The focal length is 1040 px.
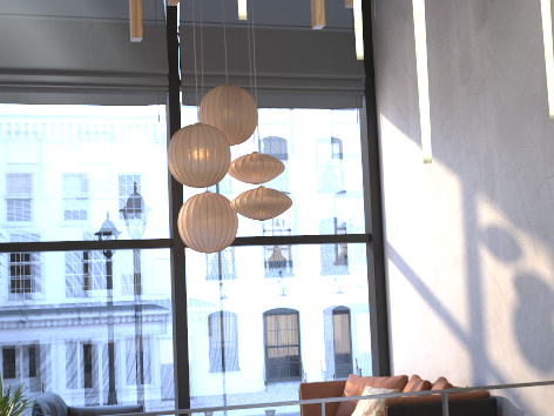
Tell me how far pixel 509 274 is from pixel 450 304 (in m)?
1.06

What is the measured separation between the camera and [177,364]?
8.89m

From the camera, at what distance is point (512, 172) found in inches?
277

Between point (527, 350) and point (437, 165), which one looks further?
point (437, 165)

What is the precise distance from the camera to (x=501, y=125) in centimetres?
716

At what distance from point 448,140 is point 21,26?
3709mm

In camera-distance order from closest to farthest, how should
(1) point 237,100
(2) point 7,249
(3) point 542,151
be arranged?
(3) point 542,151 → (1) point 237,100 → (2) point 7,249

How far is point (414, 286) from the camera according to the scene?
8757 millimetres

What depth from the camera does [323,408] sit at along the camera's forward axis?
5.94 meters

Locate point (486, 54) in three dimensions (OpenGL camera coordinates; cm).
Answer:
(150, 110, -738)

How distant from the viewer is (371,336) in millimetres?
9529

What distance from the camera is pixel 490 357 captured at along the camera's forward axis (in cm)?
740

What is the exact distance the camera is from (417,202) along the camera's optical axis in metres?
8.68

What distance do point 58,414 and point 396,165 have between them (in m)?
3.50

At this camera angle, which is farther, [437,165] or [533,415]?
[437,165]

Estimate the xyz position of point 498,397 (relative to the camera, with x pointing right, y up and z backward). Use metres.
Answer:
(1.57, -1.34, -7.28)

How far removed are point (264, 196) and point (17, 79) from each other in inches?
99.9

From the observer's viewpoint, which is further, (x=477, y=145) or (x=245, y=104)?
(x=245, y=104)

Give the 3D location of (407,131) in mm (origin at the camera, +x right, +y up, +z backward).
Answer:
(1123, 659, -8858)

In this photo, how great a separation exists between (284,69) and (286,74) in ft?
0.16

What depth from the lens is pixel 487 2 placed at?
24.1 feet

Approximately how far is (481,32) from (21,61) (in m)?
3.84

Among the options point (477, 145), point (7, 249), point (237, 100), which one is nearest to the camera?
point (477, 145)
